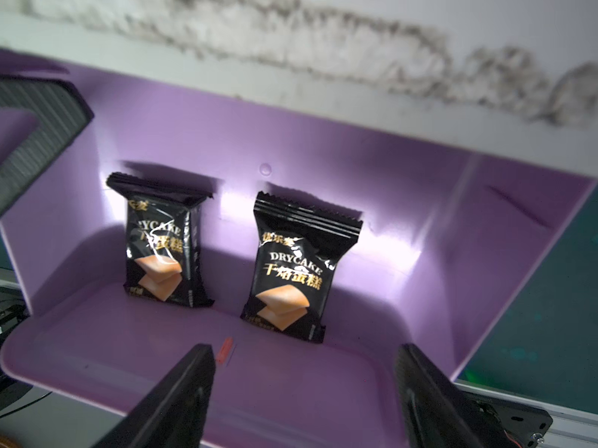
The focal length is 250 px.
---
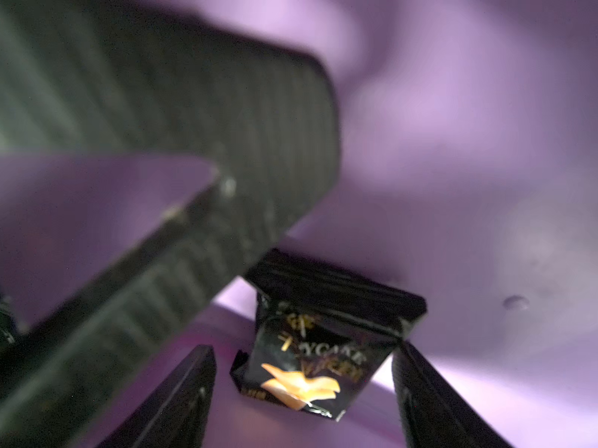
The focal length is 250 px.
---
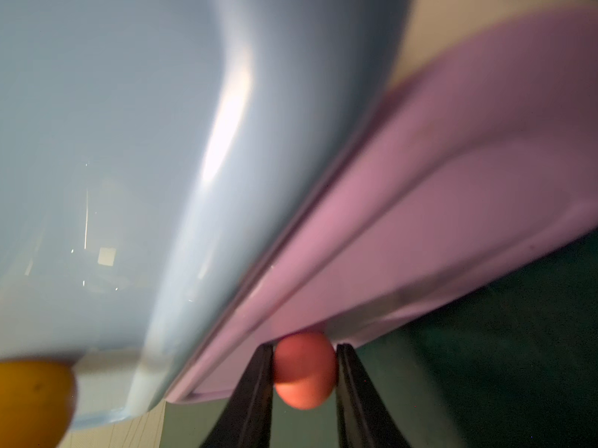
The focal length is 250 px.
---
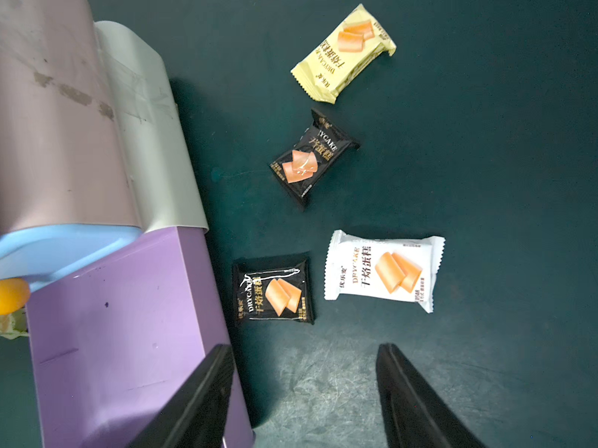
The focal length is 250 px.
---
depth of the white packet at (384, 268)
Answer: 8.0 inches
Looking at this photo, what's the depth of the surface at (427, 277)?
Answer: 7.8 inches
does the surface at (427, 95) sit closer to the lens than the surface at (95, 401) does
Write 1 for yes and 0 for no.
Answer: 1
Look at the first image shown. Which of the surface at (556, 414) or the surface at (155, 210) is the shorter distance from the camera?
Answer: the surface at (155, 210)
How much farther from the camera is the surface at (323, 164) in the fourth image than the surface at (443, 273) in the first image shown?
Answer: 3.3 inches
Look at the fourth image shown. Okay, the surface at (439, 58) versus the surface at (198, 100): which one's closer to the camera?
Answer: the surface at (439, 58)
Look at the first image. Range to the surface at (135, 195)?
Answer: 5.5 inches
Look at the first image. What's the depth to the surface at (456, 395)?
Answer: 2.8 inches
